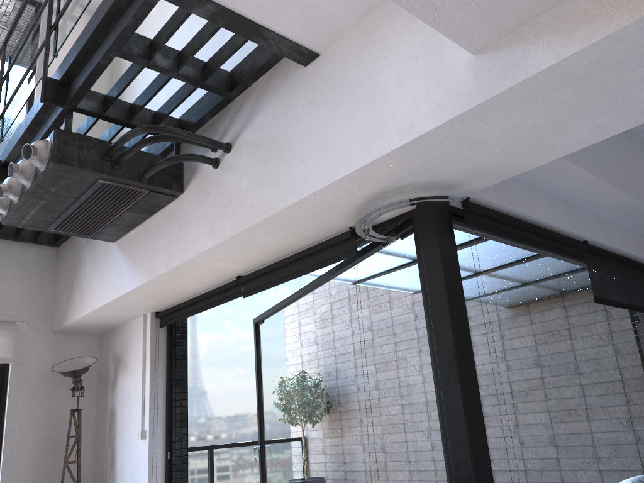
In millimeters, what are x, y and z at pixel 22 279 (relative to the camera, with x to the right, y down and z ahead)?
(-2481, 244, 4616)

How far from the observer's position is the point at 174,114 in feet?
10.8

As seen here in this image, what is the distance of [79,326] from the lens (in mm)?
4504

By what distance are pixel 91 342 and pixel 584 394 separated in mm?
3881

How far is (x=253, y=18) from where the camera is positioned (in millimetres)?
2198

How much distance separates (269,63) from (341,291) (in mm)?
1345

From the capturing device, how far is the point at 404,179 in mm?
2277

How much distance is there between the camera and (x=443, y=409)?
7.60 feet

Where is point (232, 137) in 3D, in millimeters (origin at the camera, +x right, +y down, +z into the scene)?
(-467, -587, 2905)

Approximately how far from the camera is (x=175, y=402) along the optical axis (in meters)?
4.16

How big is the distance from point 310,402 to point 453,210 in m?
1.69

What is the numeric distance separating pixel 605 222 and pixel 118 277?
126 inches

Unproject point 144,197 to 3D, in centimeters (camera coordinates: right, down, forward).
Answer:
(-102, -31, 322)

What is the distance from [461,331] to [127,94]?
2.16 m

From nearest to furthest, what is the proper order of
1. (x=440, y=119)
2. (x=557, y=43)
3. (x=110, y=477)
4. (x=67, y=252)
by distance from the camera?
(x=557, y=43), (x=440, y=119), (x=110, y=477), (x=67, y=252)

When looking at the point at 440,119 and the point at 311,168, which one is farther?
the point at 311,168

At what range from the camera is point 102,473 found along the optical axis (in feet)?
14.6

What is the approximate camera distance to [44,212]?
3.33m

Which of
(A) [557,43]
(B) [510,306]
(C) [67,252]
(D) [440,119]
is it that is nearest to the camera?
(A) [557,43]

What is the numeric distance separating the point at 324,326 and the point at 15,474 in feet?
8.94

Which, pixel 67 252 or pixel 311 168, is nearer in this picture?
pixel 311 168

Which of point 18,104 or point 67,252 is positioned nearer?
point 18,104

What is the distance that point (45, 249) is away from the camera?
4.81 m
